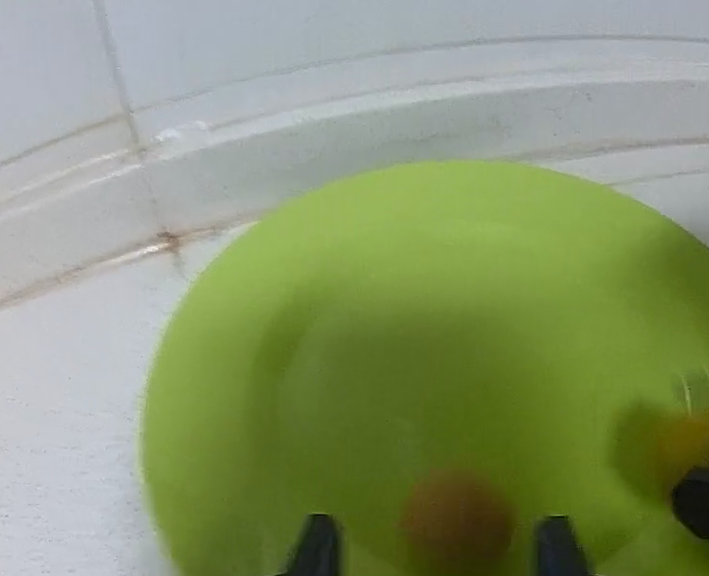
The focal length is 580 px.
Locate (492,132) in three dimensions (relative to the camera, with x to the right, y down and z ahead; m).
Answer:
(0.064, -0.076, 0.268)

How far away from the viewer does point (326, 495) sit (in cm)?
16.1

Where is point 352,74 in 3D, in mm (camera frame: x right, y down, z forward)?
(-3, -95, 246)

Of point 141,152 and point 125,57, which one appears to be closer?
point 125,57

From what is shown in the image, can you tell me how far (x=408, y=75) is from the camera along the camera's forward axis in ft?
0.822

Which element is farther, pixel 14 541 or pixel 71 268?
pixel 71 268

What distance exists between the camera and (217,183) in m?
0.251

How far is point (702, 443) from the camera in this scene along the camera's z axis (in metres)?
0.140

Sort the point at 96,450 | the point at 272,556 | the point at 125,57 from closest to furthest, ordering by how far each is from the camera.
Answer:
the point at 272,556
the point at 96,450
the point at 125,57

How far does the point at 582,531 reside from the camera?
0.144 metres

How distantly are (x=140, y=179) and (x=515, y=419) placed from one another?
180mm

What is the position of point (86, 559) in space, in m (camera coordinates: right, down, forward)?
(-0.089, 0.082, 0.158)

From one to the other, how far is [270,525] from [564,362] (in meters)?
0.111

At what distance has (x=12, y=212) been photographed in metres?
0.228

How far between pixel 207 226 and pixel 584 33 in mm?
203

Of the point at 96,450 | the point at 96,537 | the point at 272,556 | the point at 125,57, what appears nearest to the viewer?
the point at 272,556

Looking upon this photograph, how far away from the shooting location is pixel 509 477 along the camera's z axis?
0.161 metres

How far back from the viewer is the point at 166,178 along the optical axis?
24.1cm

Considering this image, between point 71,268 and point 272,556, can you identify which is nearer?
point 272,556

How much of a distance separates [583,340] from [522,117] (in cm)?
12.6

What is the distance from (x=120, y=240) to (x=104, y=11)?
10.3 cm

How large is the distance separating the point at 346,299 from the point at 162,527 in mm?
105

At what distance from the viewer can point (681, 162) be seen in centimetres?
28.2
